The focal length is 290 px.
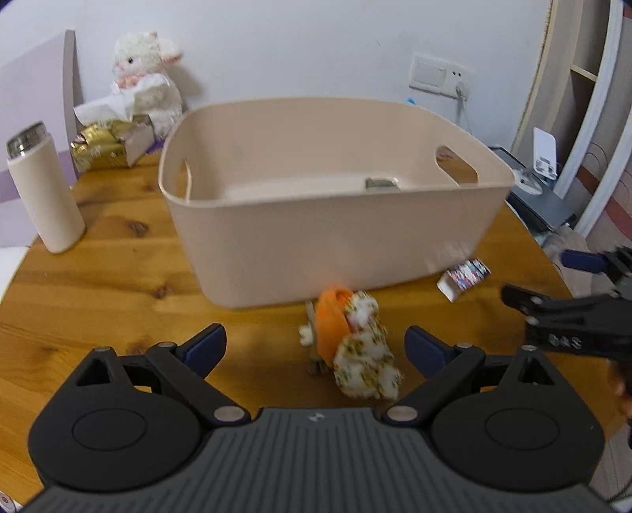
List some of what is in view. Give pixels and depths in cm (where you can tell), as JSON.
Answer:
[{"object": "gold tissue box", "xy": [110, 143], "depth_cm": 36.6}, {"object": "small cartoon-printed box", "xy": [464, 274], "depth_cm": 25.4}, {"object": "white plush toy", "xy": [147, 82], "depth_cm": 38.8}, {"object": "small packet", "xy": [380, 184]}, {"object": "beige plastic bin", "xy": [324, 236], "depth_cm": 18.0}, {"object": "cream flask", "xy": [41, 189]}]

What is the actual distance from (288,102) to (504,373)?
31.9 cm

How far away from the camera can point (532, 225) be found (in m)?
0.489

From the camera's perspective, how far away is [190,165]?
0.262 metres

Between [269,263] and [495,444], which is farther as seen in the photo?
[269,263]

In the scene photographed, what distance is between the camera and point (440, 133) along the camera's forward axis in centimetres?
31.0

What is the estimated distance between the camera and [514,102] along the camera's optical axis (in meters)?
0.595

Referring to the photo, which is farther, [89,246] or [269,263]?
[89,246]

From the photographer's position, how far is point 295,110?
11.99 inches

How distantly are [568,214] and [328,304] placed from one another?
0.678m

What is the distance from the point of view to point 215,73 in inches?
19.87

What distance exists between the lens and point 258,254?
179 mm

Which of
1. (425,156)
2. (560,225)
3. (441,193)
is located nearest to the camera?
(441,193)

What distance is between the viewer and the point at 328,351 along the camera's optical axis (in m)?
0.188

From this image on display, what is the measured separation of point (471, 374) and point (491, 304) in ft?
0.739

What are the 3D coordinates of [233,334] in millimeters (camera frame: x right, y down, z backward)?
(-65, 61, -220)

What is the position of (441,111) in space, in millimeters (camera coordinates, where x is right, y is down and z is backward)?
(310, -363, -620)

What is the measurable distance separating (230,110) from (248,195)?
0.107 metres
